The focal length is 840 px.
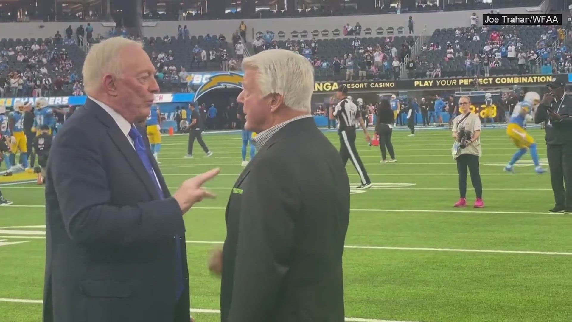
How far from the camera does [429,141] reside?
33844 millimetres

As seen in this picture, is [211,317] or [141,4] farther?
[141,4]

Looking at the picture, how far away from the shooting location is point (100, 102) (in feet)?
11.5

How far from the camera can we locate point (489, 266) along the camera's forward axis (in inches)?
351

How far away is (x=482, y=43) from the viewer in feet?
186

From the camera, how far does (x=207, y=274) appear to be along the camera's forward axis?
29.2ft

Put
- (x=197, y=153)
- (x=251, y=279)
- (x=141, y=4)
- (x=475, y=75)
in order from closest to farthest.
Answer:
(x=251, y=279), (x=197, y=153), (x=475, y=75), (x=141, y=4)

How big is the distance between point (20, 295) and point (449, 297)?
4.08 m

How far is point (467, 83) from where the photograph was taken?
5012cm

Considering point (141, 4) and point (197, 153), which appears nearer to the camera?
point (197, 153)

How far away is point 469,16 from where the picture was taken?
62281mm

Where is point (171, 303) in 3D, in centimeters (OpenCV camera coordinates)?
(-48, 59, 351)

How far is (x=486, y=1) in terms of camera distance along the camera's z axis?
62.8m

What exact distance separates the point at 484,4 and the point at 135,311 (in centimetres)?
6255

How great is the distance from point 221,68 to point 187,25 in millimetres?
10369

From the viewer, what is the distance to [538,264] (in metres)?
8.91

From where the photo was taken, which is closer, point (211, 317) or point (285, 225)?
point (285, 225)

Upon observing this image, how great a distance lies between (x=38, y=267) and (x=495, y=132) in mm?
32386

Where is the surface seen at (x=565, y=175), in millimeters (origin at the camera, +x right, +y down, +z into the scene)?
(4373, 222, 13211)

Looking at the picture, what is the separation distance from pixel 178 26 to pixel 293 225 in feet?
204

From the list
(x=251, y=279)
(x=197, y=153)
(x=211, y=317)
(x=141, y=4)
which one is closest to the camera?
(x=251, y=279)

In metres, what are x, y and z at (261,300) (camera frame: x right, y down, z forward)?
(-0.09, 0.52, 3.11)

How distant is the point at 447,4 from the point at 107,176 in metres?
63.6
